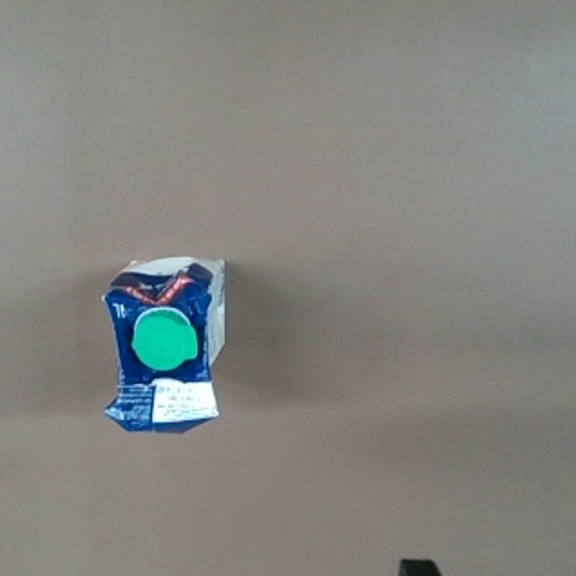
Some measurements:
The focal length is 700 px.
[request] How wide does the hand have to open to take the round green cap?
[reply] roughly 0.034 m
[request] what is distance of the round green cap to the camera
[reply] I'd estimate 0.370 m.
